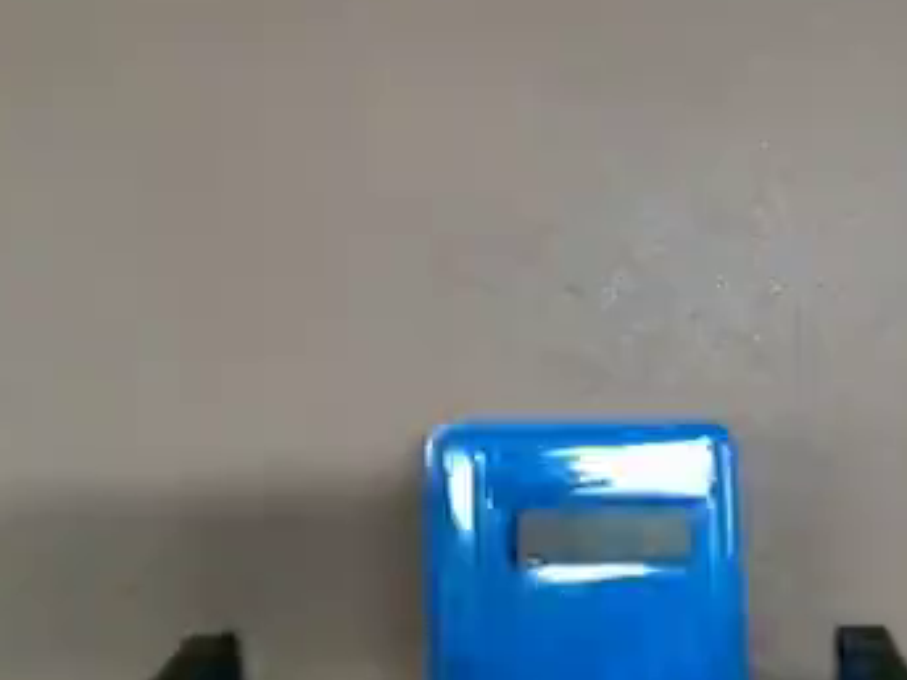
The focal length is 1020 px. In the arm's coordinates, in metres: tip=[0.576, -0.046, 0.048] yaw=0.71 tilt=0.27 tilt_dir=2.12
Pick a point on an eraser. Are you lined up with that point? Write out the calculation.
Eraser: pixel (589, 644)
Spot straight below the gripper: (549, 631)
Offset right in the image ~ 0.006 m
Offset up in the image ~ -0.002 m
Image right, in the arm's axes = (cos(yaw), sin(yaw)) = (cos(0.71), sin(0.71)) = (0.758, 0.652)
Image up, in the arm's axes = (-sin(yaw), cos(yaw)) = (-0.652, 0.758)
Move = offset right * image right + offset up * image up = 0.006 * (0.758, 0.652) + (-0.002) * (-0.652, 0.758) = (0.006, 0.002) m
Goal = tip + move = (0.576, -0.046) + (0.006, 0.002) = (0.582, -0.044) m
Distance to move = sqrt(0.006**2 + 0.002**2) = 0.006 m
Lined up (within 0.02 m)? 0.006 < 0.02, so yes
